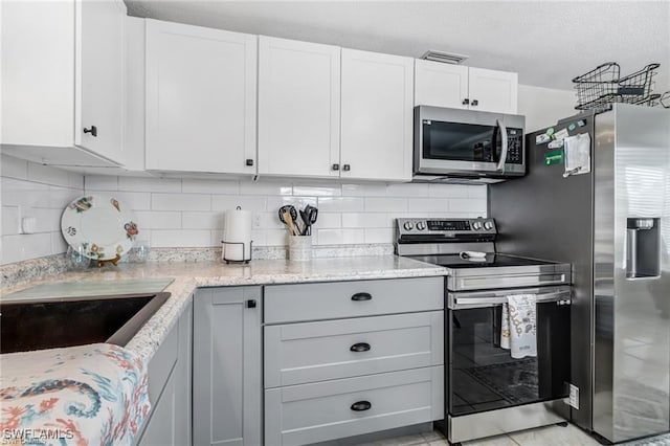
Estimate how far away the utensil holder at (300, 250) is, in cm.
212.7
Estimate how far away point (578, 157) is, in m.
1.891
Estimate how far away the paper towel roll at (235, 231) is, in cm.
194.5
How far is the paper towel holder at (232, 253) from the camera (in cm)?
195.4
